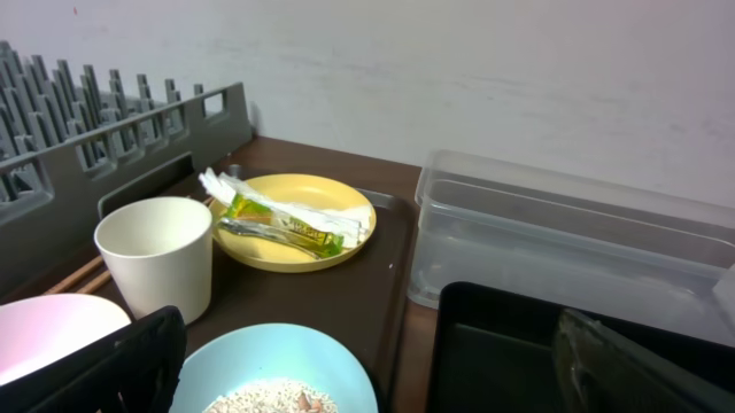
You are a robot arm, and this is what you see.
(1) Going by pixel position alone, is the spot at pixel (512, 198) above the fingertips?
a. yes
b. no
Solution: a
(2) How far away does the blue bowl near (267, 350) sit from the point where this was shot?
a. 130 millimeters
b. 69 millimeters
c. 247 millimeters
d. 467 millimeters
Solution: c
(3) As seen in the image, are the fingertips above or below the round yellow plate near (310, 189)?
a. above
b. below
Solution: b
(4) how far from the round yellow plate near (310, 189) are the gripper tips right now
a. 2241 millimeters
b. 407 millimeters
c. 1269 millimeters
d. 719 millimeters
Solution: b
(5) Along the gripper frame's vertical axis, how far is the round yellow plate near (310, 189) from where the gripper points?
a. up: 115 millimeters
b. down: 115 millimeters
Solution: b
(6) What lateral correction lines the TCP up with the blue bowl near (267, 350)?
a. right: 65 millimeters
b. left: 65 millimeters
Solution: b
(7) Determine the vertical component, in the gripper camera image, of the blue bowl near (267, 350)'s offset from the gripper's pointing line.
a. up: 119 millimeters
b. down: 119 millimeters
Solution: b
